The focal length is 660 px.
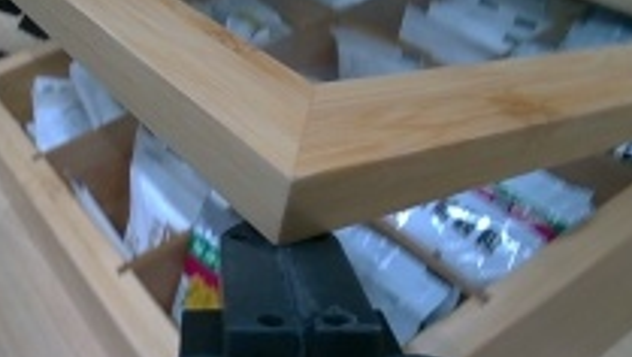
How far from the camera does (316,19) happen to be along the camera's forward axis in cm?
29.0

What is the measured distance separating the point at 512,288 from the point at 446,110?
7.5cm

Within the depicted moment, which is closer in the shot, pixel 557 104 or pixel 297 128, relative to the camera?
pixel 297 128

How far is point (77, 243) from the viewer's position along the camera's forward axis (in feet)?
0.630

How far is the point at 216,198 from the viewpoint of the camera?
20.4 cm

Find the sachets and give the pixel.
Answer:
(185,186)

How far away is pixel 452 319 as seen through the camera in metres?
0.168

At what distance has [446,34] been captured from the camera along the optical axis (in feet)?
0.963

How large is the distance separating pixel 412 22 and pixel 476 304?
0.162 meters

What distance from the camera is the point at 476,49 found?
11.17 inches

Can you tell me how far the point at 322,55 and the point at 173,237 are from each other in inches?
4.83

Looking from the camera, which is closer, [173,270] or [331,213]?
[331,213]

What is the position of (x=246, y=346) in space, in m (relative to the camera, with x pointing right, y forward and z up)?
(-0.008, 0.075, -0.020)

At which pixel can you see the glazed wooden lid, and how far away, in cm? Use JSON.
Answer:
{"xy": [424, 89], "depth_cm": 12.8}

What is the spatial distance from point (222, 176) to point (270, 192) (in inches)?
0.58

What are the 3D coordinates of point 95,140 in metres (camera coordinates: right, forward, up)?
(-0.081, 0.235, 0.014)

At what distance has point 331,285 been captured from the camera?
85mm

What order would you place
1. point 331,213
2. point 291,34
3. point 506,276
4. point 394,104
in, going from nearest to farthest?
point 331,213
point 394,104
point 506,276
point 291,34

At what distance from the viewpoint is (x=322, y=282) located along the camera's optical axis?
0.086m
